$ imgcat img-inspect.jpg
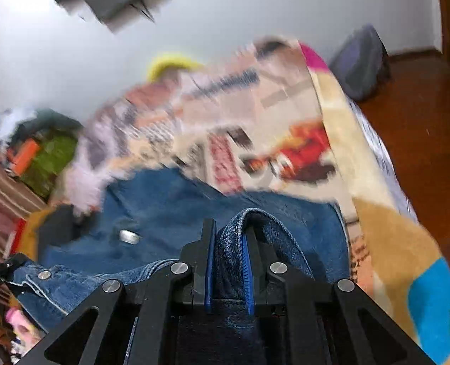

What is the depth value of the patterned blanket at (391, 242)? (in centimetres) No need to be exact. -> 17 centimetres
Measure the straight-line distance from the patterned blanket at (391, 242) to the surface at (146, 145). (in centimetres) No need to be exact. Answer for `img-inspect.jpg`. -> 53 centimetres
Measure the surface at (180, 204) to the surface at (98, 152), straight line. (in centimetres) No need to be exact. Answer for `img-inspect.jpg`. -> 45 centimetres
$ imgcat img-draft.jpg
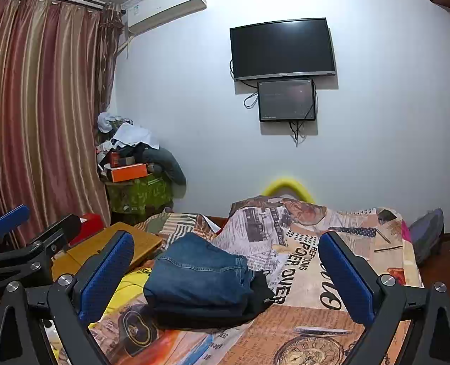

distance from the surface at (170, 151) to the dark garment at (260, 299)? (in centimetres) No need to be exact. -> 162 centimetres
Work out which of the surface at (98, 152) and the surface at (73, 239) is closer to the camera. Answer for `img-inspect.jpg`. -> The surface at (73, 239)
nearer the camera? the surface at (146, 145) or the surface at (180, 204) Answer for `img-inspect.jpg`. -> The surface at (180, 204)
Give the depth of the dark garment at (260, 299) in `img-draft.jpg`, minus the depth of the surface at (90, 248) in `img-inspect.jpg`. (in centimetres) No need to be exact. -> 16 centimetres
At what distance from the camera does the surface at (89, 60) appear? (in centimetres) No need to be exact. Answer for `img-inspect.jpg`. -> 107 centimetres
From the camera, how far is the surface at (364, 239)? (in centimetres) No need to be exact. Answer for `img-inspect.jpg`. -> 18 centimetres
